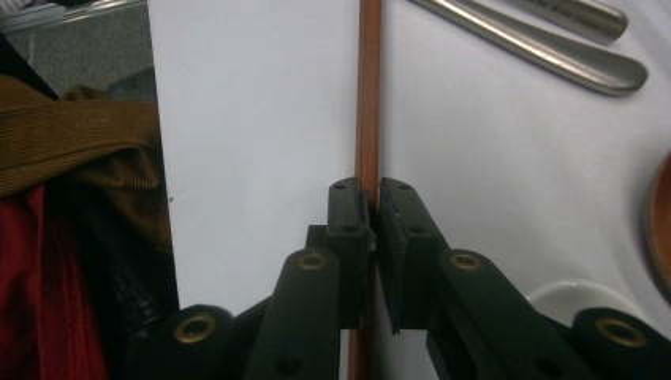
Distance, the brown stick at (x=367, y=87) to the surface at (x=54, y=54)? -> I'd say 144.5 centimetres.
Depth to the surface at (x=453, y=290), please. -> The surface at (x=453, y=290) sits about 6.2 centimetres away.
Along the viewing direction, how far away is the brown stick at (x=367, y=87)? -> About 13.5 centimetres from the camera.
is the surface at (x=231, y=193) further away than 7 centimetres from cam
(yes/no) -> Yes.
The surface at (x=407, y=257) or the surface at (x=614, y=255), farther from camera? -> I think the surface at (x=614, y=255).
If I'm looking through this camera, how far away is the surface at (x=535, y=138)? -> Roughly 12.8 centimetres from the viewpoint.
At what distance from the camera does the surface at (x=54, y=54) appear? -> I'd say 114.3 centimetres.
